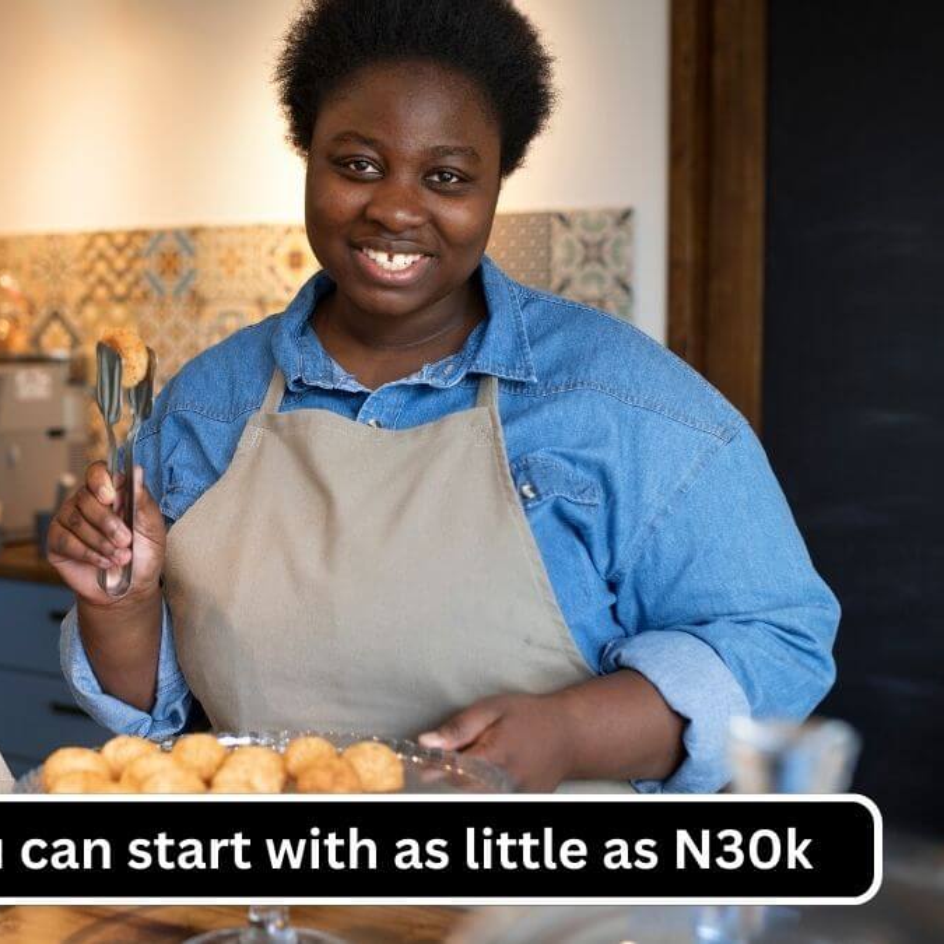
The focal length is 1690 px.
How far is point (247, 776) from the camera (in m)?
1.153
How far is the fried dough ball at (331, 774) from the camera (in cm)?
113.3
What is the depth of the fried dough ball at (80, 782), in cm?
112.1
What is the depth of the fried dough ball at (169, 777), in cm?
115.8
